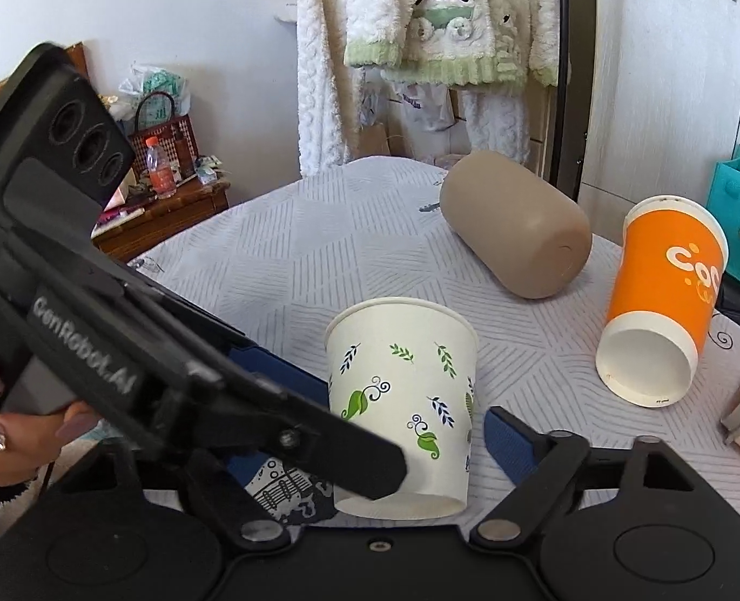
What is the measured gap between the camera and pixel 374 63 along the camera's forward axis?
614 mm

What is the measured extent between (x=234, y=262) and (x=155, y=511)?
29.5cm

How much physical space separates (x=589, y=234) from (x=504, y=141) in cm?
84.4

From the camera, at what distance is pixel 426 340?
14.4 centimetres

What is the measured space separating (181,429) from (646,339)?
201 millimetres

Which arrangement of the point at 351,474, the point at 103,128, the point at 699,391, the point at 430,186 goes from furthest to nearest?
the point at 430,186 → the point at 699,391 → the point at 103,128 → the point at 351,474

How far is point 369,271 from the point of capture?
0.304 meters

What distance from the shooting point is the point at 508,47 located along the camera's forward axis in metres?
0.629

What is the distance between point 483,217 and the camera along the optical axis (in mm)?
263

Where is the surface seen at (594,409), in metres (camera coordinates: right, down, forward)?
(0.124, 0.059, 0.191)

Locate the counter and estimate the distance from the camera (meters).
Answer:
(319,249), 0.335 meters

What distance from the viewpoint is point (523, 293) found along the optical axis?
0.840 ft

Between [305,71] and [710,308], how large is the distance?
3.036 ft

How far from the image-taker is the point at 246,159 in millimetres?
1374

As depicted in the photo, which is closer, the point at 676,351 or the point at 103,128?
the point at 103,128

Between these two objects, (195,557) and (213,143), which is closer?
(195,557)

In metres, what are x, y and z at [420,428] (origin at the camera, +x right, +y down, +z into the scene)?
(0.016, 0.039, 0.119)

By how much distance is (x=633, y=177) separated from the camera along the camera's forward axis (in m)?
0.748
